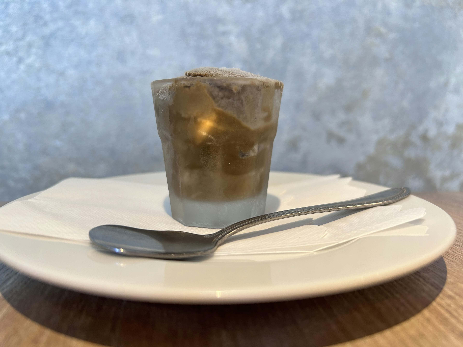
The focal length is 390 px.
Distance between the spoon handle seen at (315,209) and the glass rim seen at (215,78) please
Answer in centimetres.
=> 7.7 cm
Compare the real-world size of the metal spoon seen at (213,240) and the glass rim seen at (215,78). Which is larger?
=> The metal spoon
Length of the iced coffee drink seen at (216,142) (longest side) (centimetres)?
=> 7.8 cm
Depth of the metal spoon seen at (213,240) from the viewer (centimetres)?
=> 15.6 cm
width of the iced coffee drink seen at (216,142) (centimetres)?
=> 5.5 cm
